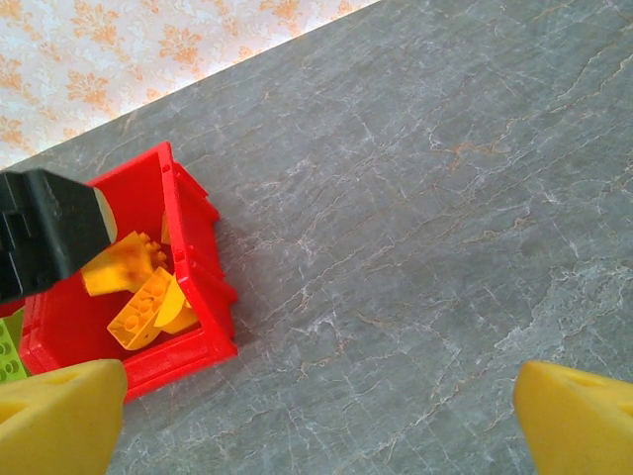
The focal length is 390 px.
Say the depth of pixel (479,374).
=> around 23.6 cm
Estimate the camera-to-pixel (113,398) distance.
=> around 8.8 cm
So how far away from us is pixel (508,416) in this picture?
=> around 22.1 cm
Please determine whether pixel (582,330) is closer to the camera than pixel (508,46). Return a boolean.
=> true
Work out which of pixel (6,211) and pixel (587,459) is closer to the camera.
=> pixel (587,459)
